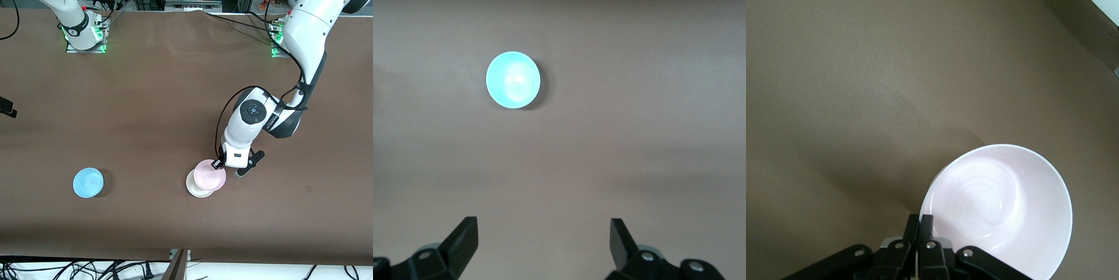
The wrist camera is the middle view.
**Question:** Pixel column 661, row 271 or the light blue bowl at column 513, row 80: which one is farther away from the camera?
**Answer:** The light blue bowl at column 513, row 80

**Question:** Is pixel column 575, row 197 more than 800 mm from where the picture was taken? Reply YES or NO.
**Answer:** NO

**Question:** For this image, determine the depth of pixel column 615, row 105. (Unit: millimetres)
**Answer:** Approx. 524 mm

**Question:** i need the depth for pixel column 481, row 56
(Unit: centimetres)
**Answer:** Approx. 52.8 cm

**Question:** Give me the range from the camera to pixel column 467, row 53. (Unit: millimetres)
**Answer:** Approx. 529 mm

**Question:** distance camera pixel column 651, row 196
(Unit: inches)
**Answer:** Approx. 21.9 in

